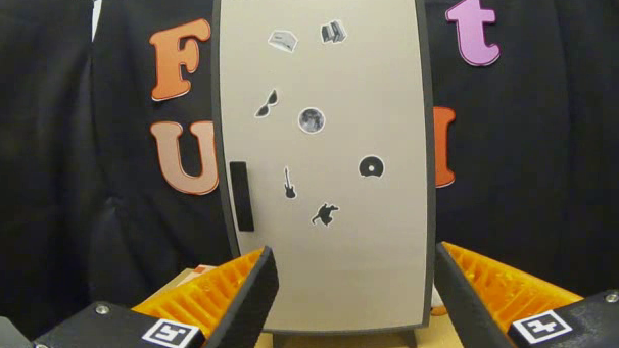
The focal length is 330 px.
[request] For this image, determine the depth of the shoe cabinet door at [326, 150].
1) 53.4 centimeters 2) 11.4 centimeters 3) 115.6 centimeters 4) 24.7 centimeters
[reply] 1
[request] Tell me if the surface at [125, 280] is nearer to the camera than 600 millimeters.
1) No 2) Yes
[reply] 1
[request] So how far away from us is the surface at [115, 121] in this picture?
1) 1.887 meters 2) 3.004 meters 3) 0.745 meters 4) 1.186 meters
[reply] 4
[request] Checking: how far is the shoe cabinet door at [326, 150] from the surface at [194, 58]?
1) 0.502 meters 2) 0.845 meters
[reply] 2
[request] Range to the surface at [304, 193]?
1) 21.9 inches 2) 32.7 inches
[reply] 1
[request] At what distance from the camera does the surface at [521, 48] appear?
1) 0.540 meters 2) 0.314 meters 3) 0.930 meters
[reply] 3
